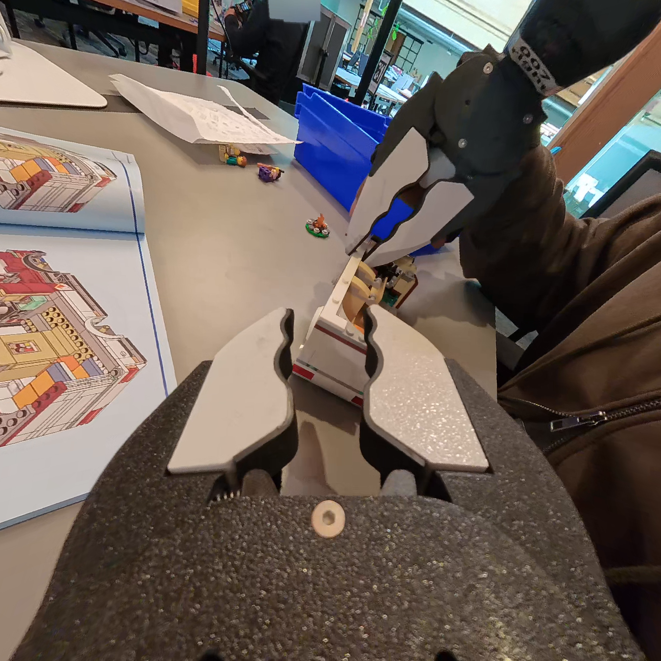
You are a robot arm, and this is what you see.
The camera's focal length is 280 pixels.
> Checking: how far is the spot at column 250, row 589 from my camera right now (m)?
0.042 metres
> Please tell me whether the spot at column 269, row 51 or the spot at column 75, row 365 is farther from the camera.
The spot at column 269, row 51
> Find the depth of the spot at column 67, row 374. In m, please.
0.146 metres
> For the log: distance between the spot at column 269, row 51 and the spot at column 378, row 2 (m)?
5.234 metres
> Of the spot at column 464, row 62 and the spot at column 378, row 2, which has the smaller depth?
The spot at column 464, row 62
> Quick one: depth of the spot at column 277, row 59 (m)?
1.570 metres
